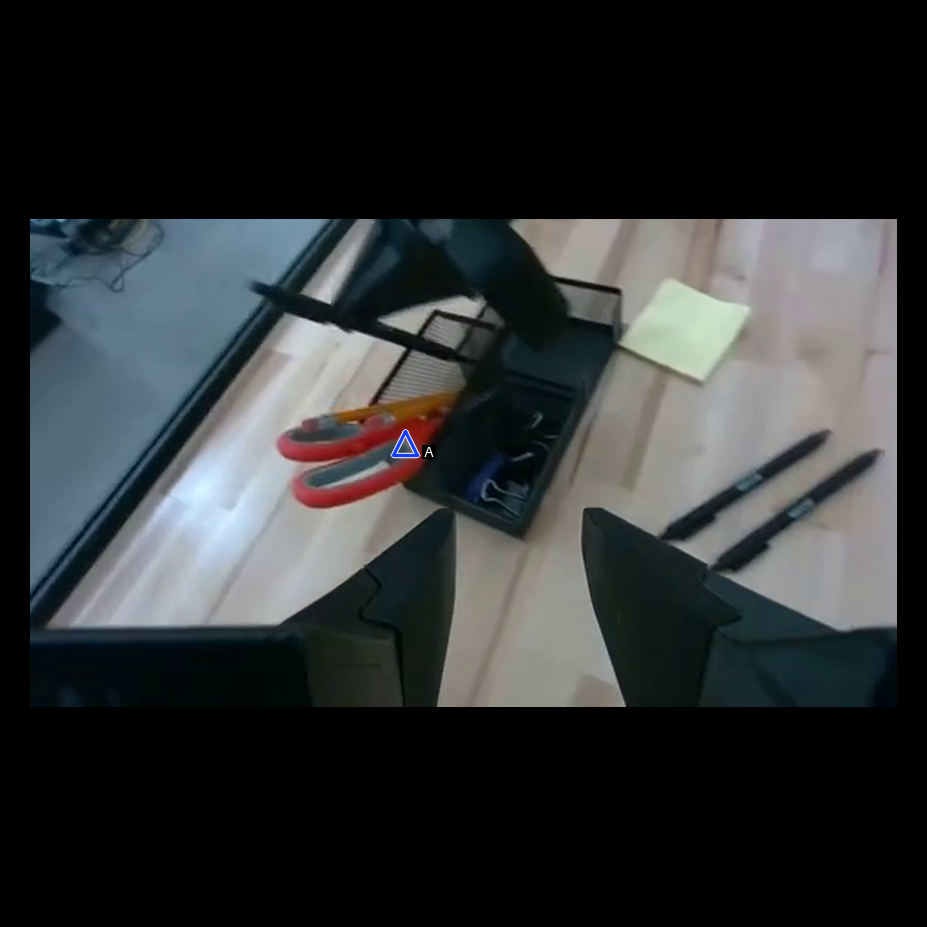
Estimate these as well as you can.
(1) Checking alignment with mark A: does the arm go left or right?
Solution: left
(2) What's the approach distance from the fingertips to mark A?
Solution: 15.6 centimeters
